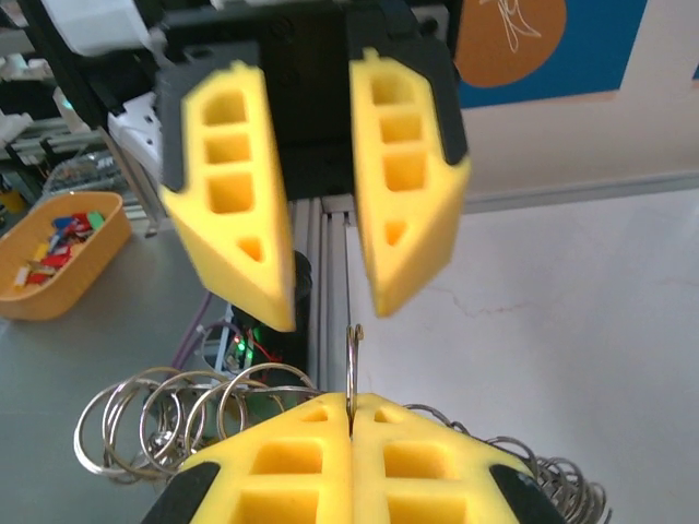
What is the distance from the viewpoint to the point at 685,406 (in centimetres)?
43.3

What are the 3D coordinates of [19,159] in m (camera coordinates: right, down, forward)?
(-0.819, -0.255, 1.060)

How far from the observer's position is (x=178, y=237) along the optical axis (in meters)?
0.733

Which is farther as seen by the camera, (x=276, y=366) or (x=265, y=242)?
(x=276, y=366)

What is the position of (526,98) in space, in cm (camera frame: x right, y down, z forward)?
(28.2, -25.6, 66.8)

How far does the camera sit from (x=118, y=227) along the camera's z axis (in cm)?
70.5

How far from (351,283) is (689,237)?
0.481 meters

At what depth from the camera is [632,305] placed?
1.732 feet

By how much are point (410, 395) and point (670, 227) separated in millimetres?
466

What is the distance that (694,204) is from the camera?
0.644 metres

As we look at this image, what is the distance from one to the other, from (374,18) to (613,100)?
2.374 ft

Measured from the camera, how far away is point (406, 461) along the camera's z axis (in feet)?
0.236

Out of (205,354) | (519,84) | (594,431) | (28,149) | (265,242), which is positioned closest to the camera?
(265,242)

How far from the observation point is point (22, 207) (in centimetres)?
241.4

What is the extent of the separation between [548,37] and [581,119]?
0.160m

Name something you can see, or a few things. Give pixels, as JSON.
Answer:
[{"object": "small metal rings", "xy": [164, 420]}, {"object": "keyring", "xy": [352, 355]}]

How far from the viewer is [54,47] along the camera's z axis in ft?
1.182

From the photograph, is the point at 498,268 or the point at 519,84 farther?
the point at 519,84
